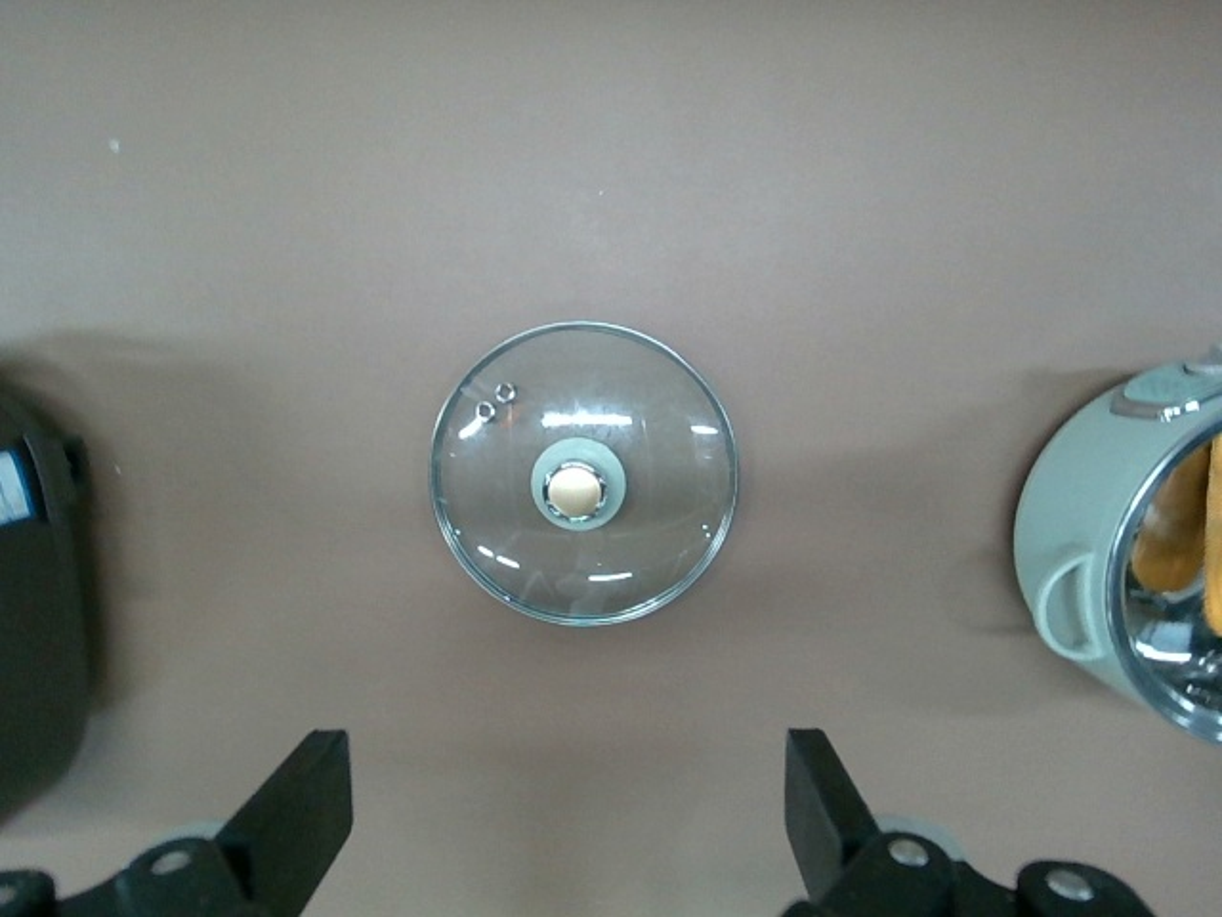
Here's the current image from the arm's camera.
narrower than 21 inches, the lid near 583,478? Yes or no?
Yes.
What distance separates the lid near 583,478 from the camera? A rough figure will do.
0.54 metres.
